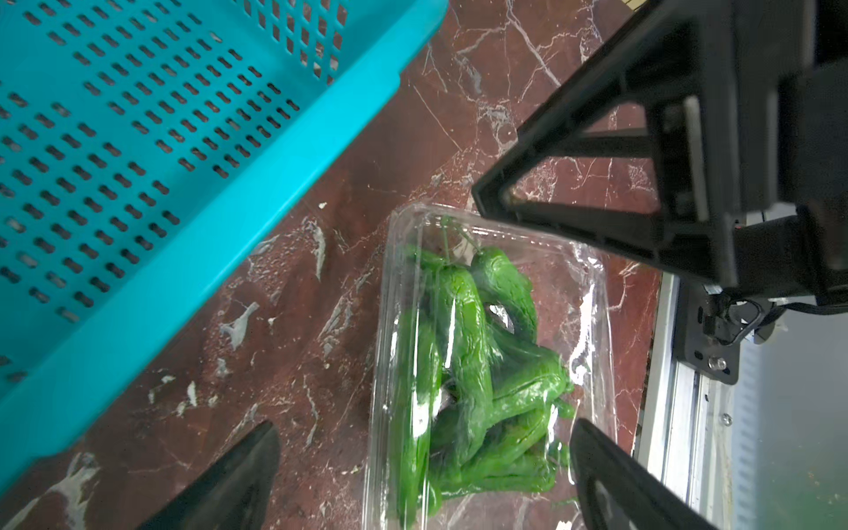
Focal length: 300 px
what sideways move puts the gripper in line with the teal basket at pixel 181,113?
Best guess: 14.7 centimetres left.
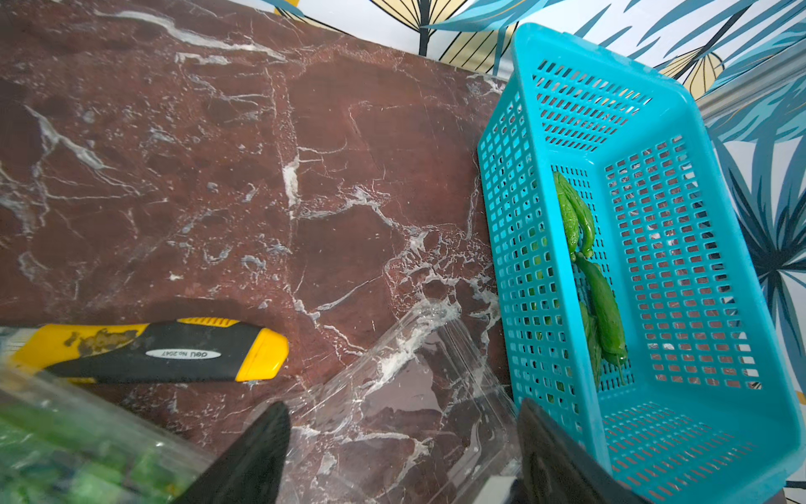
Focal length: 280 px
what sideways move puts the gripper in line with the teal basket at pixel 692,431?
Best guess: 26.7 centimetres right.
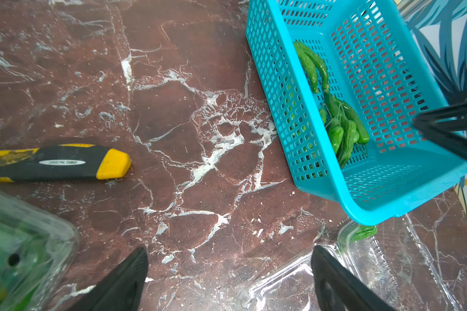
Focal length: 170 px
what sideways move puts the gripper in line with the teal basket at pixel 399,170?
Best guess: 25.3 centimetres right.
